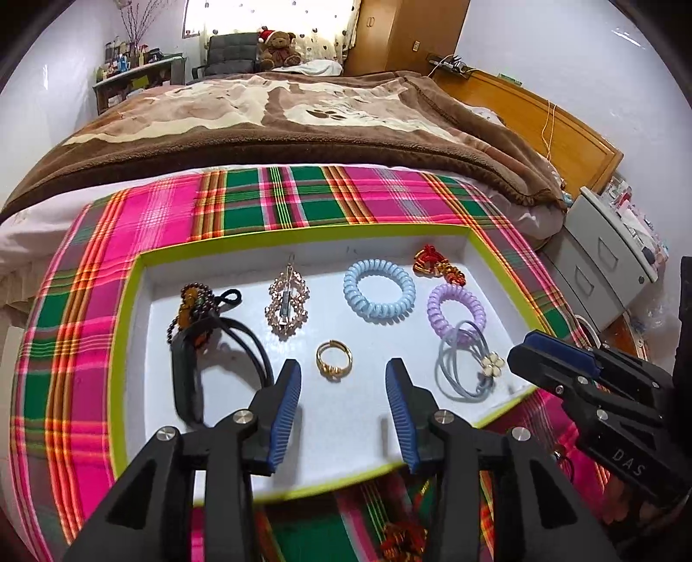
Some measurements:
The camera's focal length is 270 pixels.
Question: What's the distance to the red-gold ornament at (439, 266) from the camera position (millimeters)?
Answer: 214 mm.

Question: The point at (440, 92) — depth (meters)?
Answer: 1.097 m.

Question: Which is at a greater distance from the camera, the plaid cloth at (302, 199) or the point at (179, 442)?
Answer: The plaid cloth at (302, 199).

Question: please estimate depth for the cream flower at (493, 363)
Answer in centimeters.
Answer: 15.5 cm.

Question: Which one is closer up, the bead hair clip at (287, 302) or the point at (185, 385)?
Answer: The point at (185, 385).

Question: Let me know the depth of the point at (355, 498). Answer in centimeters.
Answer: 11.0 cm.

